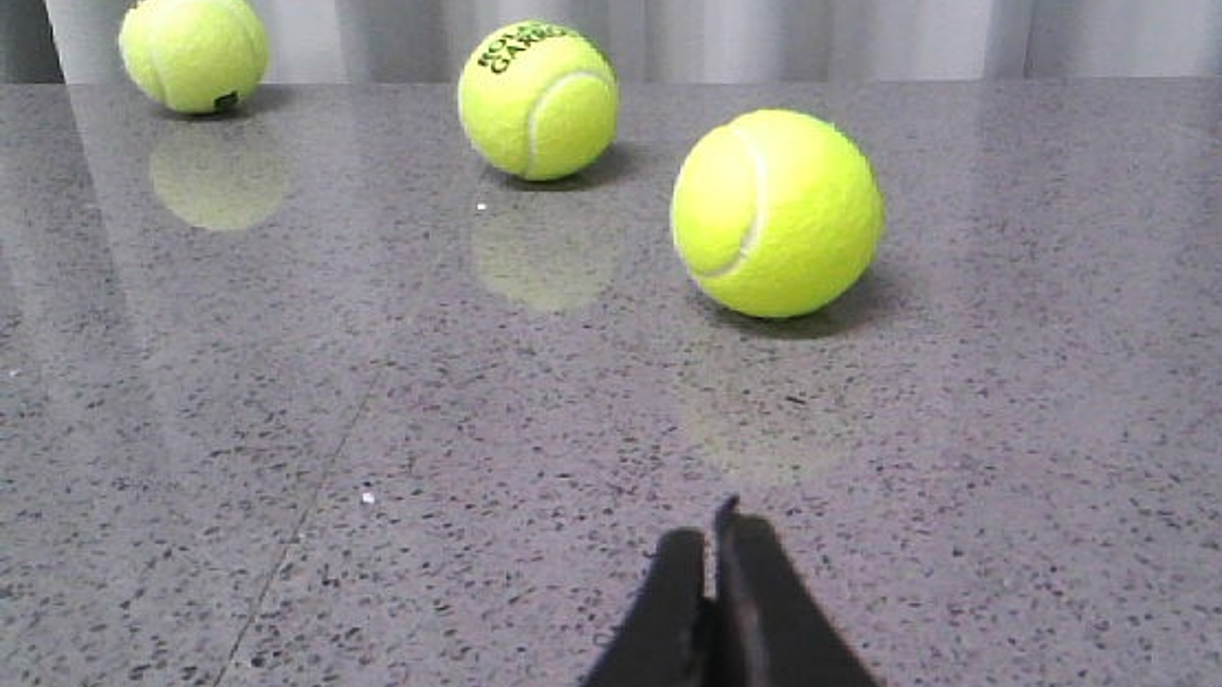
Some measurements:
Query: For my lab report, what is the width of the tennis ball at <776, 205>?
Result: around 65 mm
